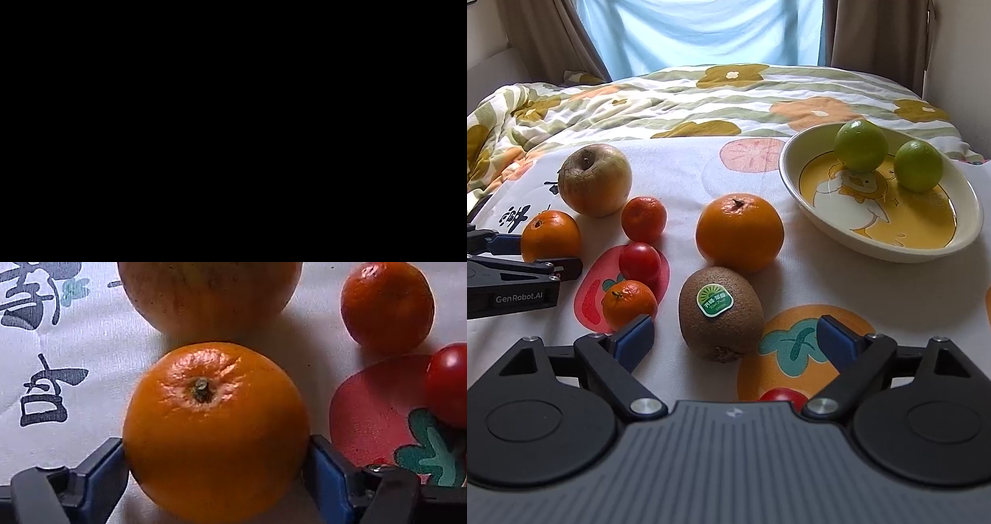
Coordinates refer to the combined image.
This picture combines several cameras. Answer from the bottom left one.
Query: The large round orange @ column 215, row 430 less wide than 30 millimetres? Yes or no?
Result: no
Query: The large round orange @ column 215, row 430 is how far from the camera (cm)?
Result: 12.2 centimetres
